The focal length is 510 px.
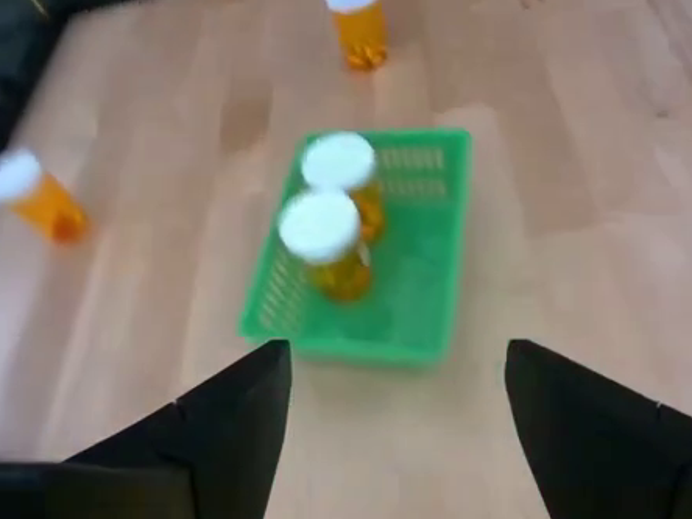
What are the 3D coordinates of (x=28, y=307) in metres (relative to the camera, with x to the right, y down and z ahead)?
(-0.251, 0.038, 0.396)

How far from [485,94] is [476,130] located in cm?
4.1

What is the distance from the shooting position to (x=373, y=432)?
0.924ft

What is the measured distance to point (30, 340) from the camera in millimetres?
377

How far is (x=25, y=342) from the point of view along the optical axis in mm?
378

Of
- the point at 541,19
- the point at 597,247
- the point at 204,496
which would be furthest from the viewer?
the point at 541,19

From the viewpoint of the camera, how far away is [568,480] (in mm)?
78

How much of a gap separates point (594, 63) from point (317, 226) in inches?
10.96

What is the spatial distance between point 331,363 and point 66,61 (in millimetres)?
527

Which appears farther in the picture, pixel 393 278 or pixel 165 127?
pixel 165 127

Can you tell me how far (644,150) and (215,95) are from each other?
37.2cm

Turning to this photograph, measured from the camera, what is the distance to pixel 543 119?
379 mm

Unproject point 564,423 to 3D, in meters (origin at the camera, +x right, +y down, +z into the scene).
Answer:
(0.035, 0.026, 0.079)

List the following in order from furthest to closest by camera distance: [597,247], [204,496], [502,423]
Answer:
[597,247], [502,423], [204,496]

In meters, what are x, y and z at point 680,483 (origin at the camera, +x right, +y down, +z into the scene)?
(0.037, 0.025, 0.054)

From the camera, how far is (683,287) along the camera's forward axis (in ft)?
0.934

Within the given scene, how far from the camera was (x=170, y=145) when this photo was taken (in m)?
0.465

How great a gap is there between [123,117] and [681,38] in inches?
19.70

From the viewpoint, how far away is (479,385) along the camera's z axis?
0.925ft

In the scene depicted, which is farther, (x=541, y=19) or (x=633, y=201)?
(x=541, y=19)

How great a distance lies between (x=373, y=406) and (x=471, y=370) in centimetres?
6.0

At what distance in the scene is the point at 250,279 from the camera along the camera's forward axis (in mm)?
360

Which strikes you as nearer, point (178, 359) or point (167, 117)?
point (178, 359)
